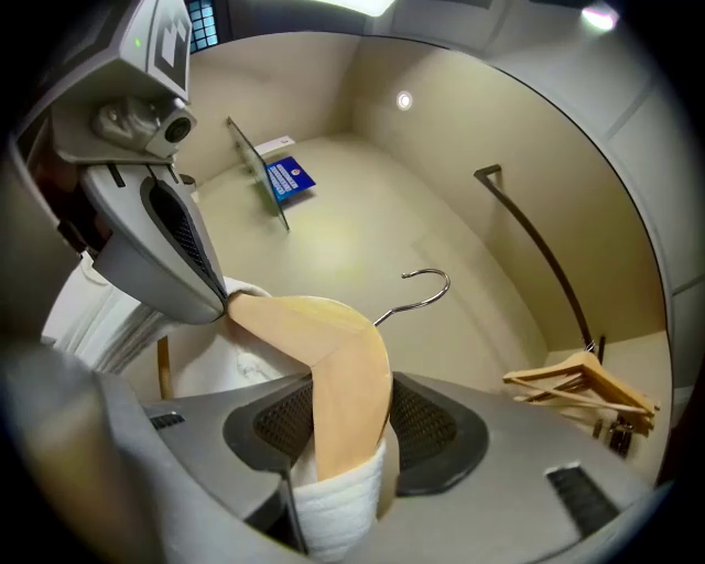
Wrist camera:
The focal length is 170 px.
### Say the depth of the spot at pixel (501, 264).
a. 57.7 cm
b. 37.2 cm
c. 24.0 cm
a

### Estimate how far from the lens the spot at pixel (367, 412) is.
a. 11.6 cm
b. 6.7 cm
b

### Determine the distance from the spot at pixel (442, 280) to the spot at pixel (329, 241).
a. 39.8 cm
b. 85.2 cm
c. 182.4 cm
a

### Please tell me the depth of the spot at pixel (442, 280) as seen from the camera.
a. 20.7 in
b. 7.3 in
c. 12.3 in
a

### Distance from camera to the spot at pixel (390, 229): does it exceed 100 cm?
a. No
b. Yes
a

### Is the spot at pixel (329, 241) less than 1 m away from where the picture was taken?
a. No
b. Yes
b

